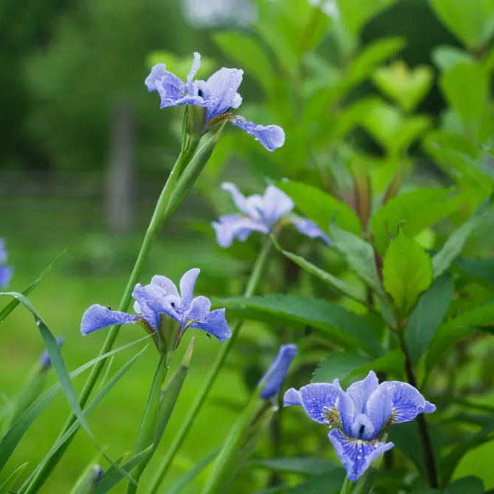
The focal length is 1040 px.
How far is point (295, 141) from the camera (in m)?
0.82
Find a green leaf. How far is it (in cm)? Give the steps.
Location: (312, 317)
Edge pixels: (218, 300), (380, 332)
Span in the image = √((380 − 218)² + (332 − 300)²) = 165 px
True span ≈ 9.6 cm
Distance from the camera = focal length × true span ÷ span in the image = 1040 × 9.6 ÷ 165 = 60.5 cm
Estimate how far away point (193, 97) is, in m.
0.53
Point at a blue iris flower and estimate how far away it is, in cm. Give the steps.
Location: (359, 415)
Edge pixels: (283, 405), (435, 409)
Span in the image = √((435 − 283)² + (409 − 405)²) = 152 px
True span ≈ 7.3 cm
Distance from the camera = focal length × true span ÷ span in the image = 1040 × 7.3 ÷ 152 = 49.9 cm
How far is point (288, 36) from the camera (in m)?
0.89
